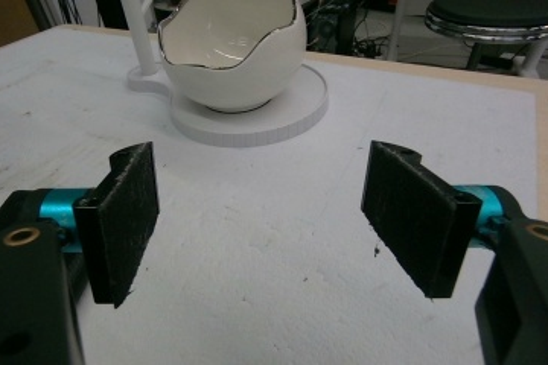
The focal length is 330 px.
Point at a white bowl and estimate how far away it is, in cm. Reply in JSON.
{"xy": [230, 41], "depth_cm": 34.5}
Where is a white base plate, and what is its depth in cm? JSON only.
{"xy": [259, 126], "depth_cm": 29.8}
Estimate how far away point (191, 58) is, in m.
0.330
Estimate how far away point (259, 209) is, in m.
0.241
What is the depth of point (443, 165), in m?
0.255
